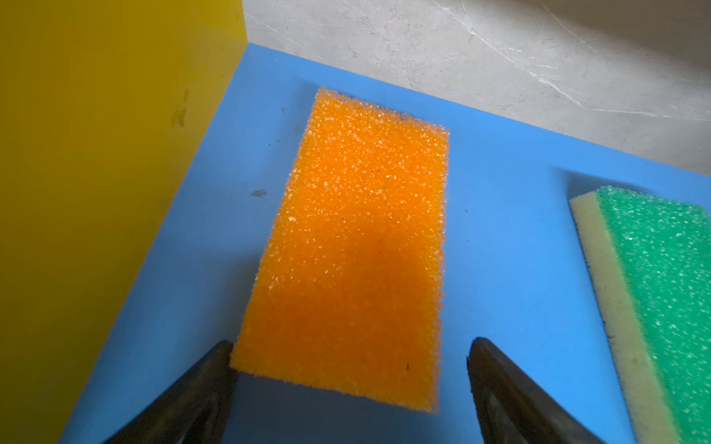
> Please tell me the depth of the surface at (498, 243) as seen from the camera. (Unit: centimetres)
14.2
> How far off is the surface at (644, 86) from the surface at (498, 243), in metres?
0.359
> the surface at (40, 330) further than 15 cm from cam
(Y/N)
N.
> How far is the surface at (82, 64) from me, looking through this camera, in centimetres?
6.3
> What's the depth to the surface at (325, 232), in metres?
0.105
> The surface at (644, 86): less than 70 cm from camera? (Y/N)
Y.
